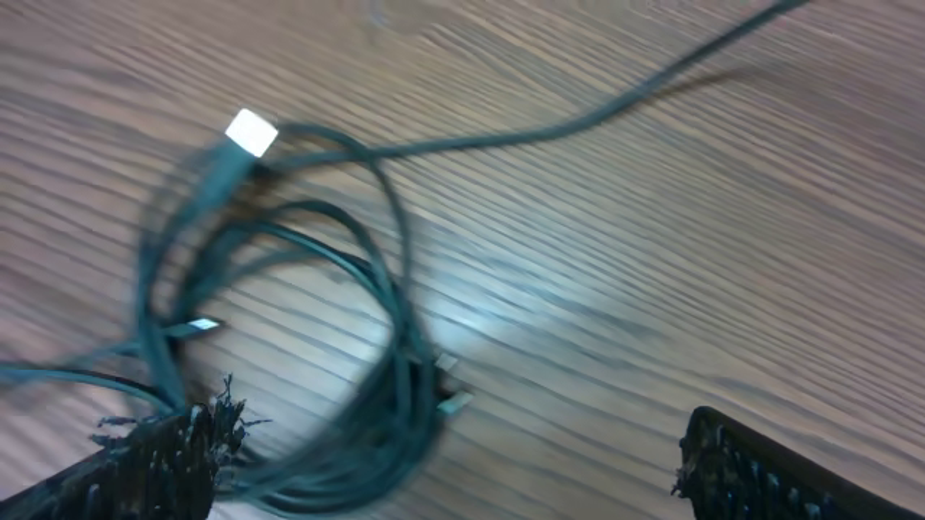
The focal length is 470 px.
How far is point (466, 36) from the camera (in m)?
0.227
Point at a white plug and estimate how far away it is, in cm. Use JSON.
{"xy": [249, 133], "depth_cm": 21.8}
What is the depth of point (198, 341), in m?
0.197
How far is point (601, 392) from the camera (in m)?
0.189
